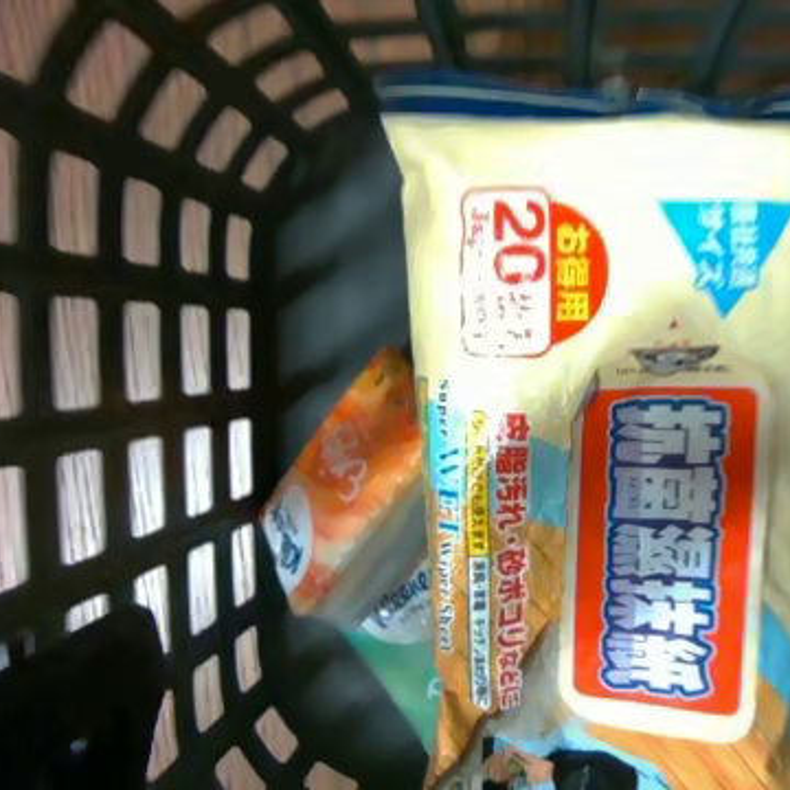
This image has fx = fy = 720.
1. how much do we shift the wrist sideways to center the fingers on the packet at (646, 240)
Right 35 mm.
2. What forward advance puts the fingertips level with the packet at (646, 240)?
91 mm.
